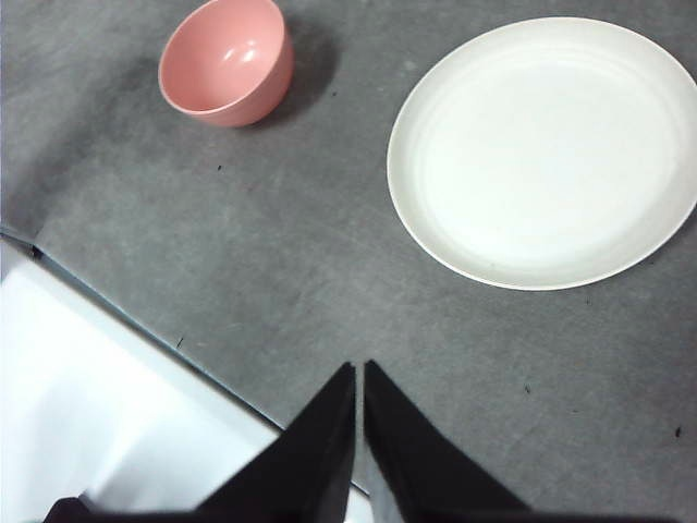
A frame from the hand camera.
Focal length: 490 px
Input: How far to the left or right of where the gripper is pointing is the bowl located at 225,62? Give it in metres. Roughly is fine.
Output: 0.13 left
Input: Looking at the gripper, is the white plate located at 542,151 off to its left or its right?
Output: right
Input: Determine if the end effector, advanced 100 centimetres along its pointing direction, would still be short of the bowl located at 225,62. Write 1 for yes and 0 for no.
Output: 0
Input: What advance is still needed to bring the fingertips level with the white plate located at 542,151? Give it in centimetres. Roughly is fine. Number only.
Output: 25
